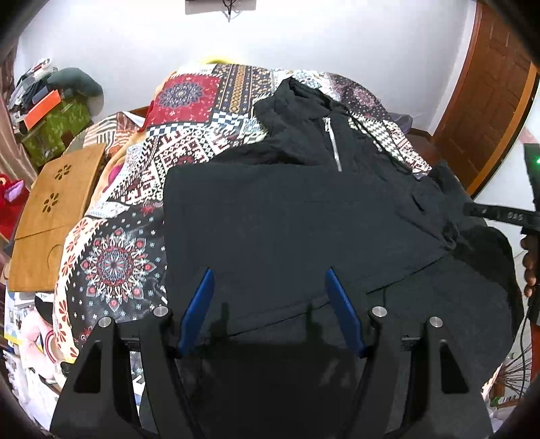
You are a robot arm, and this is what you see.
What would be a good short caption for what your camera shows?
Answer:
Robot gripper over black clothing on a bed
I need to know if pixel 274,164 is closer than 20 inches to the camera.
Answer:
Yep.
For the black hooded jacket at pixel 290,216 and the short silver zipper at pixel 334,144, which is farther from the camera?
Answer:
The short silver zipper.
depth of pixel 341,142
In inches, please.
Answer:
13.0 inches.
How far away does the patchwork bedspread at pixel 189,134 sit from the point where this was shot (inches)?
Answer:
14.8 inches.
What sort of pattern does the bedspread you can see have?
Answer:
patchwork of mixed prints
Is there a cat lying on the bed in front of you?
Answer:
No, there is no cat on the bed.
